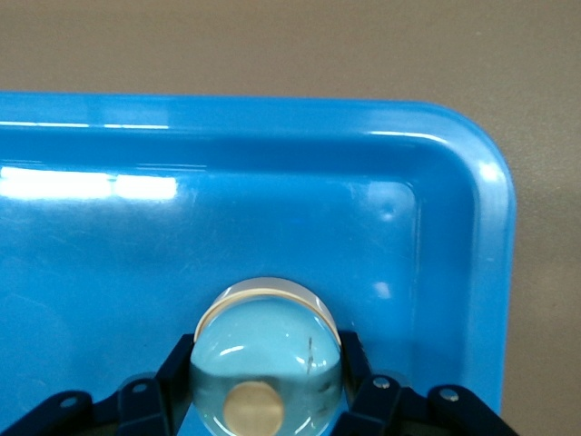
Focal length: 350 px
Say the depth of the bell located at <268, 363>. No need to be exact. Roughly 12 centimetres.
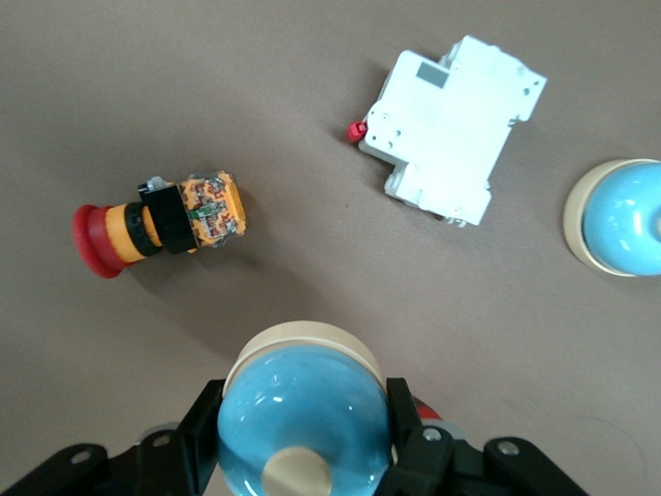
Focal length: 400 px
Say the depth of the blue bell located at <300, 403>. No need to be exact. Roughly 12 centimetres.
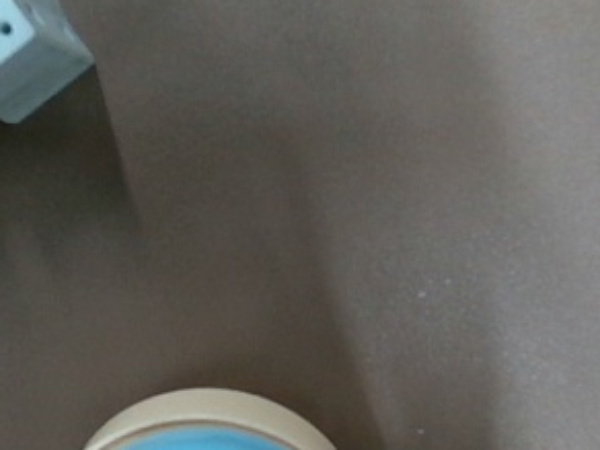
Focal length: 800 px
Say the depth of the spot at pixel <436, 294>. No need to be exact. Roughly 15 centimetres.
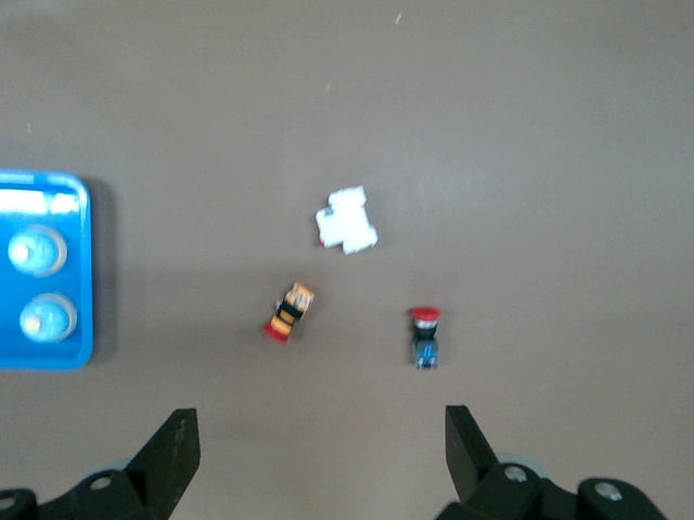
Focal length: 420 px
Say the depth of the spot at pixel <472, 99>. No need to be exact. Roughly 56 centimetres.
